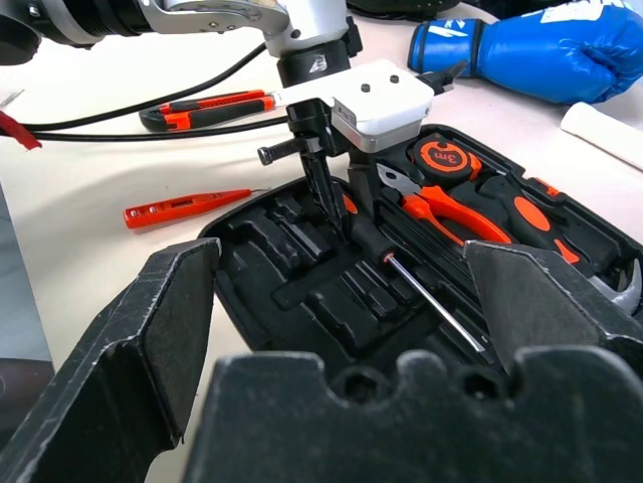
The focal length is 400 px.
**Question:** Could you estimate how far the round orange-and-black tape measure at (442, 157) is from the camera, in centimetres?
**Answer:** Maybe 36.2 centimeters.

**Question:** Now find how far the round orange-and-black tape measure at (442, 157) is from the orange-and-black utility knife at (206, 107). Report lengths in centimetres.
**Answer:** They're about 24.2 centimeters apart.

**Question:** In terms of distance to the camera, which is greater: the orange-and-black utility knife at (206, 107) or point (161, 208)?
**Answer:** The orange-and-black utility knife at (206, 107) is the more distant one.

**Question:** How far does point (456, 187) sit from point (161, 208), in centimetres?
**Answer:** Roughly 24.5 centimeters.

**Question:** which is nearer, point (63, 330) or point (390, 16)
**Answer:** Should be point (63, 330).

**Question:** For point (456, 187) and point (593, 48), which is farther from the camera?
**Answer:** Point (593, 48) lies farther out.

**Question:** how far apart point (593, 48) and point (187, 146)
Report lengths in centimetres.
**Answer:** Best guess: 43.2 centimeters.

